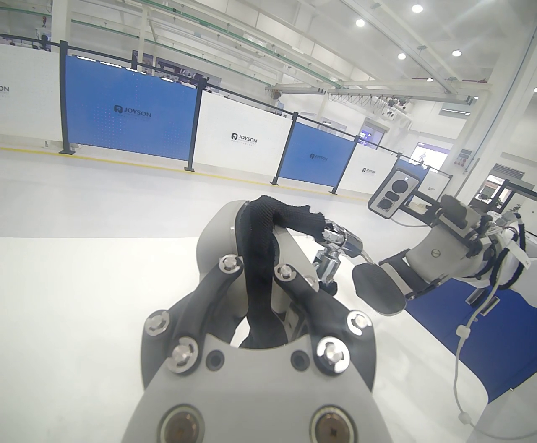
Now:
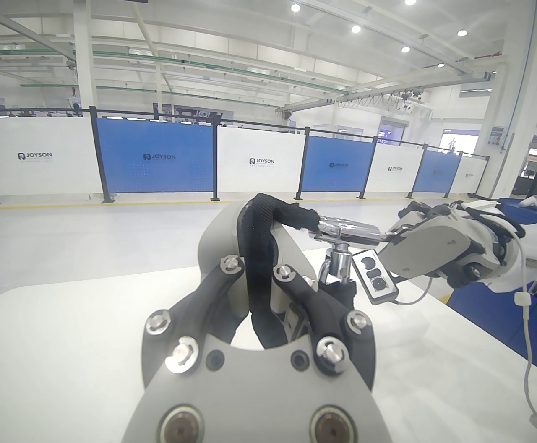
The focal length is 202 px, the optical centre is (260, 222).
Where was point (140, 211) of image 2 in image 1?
[104, 169]
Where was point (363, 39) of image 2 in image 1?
[365, 35]
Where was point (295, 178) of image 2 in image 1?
[274, 163]
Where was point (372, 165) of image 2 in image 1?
[349, 163]
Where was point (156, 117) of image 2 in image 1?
[134, 67]
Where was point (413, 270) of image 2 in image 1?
moved
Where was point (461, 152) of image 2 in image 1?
[429, 167]
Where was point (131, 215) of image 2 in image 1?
[93, 172]
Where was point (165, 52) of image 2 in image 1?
out of view
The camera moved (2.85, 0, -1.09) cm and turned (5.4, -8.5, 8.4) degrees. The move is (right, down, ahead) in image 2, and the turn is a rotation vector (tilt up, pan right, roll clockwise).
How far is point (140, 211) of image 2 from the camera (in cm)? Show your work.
In image 1: (104, 169)
Lens distortion: too large to triangulate
Depth by eye ≈ 258.9 cm
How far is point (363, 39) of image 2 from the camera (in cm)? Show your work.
In image 1: (365, 35)
Lens distortion: too large to triangulate
Depth by eye ≈ 408.6 cm
